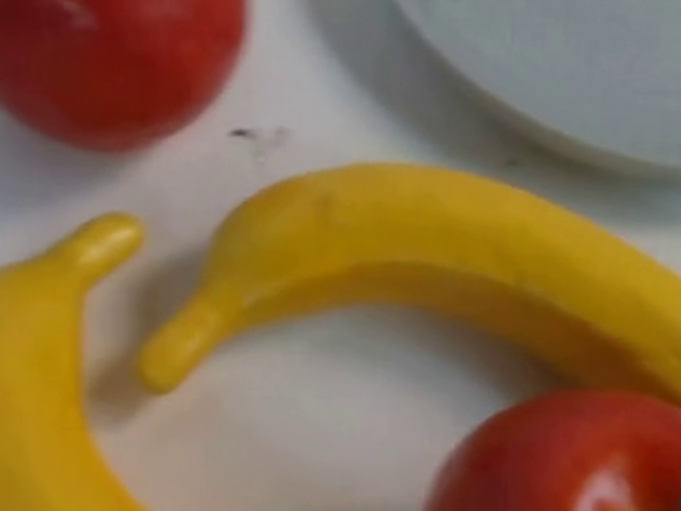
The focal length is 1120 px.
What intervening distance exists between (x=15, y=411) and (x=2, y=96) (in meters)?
0.081

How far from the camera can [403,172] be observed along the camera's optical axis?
0.286 m

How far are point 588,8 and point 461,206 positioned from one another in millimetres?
116

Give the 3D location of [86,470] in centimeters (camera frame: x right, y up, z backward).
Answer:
(-5.5, -4.6, -24.6)

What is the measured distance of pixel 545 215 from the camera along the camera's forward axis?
11.02 inches

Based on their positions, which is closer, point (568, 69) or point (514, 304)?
point (514, 304)

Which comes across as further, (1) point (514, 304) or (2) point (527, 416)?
(1) point (514, 304)

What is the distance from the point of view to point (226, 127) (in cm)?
33.2

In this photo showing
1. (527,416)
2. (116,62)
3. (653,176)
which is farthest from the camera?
(653,176)

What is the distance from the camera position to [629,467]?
206 mm

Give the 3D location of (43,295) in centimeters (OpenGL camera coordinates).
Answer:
(-7.1, -0.9, -27.0)

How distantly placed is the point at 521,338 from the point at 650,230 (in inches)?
2.46

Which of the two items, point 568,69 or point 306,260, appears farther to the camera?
point 568,69

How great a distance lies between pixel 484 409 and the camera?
0.955 feet

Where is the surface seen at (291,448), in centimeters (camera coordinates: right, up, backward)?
(-1.2, -4.8, -28.3)

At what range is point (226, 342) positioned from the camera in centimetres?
29.6

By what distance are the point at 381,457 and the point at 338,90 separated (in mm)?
117

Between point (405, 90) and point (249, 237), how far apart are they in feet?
0.295

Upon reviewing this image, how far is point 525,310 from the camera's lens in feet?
0.909

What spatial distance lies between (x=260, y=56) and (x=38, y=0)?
95 mm

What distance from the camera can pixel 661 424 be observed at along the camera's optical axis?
8.46 inches

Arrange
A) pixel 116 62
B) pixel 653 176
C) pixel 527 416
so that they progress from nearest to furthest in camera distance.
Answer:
pixel 527 416 → pixel 116 62 → pixel 653 176

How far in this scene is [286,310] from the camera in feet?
0.946
